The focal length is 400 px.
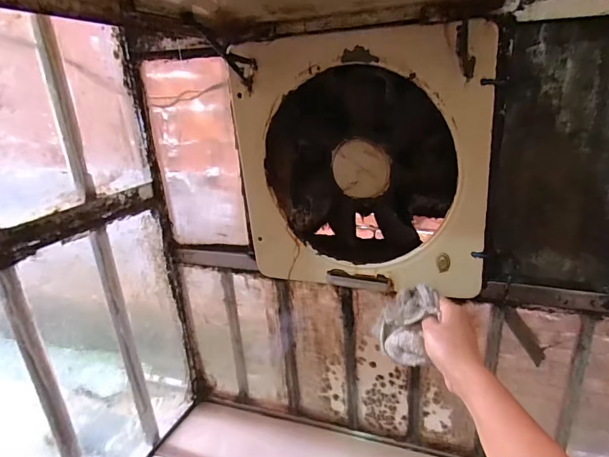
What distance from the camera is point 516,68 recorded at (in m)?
0.433

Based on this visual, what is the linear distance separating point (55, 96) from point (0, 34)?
0.075 m

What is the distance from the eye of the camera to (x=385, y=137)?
533mm

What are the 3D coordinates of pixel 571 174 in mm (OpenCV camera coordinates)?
(313, -63, 441)

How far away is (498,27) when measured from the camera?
0.400 metres

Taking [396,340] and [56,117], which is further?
[56,117]

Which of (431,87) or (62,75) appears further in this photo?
(62,75)

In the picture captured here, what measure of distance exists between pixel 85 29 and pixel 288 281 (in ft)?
1.371

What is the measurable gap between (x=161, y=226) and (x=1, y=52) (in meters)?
0.293

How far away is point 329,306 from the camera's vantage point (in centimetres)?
60.9

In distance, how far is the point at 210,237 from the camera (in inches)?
26.21

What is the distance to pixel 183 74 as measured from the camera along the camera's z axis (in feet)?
4.689

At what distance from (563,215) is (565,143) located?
0.086 m

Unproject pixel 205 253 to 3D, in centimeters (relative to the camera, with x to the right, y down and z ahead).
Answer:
(-15.8, 4.2, 67.5)

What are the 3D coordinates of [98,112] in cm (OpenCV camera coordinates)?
(-26.6, -15.2, 55.9)

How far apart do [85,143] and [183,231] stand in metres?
0.190

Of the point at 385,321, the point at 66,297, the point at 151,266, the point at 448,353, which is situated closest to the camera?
the point at 448,353

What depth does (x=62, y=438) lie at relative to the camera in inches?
21.82

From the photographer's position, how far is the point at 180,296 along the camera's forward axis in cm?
71.6

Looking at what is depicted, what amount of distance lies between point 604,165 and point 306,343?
0.480 m

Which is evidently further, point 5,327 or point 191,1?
point 5,327

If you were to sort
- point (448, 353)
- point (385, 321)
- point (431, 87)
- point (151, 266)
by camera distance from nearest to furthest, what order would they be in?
point (448, 353), point (431, 87), point (385, 321), point (151, 266)

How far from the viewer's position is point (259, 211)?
578 mm
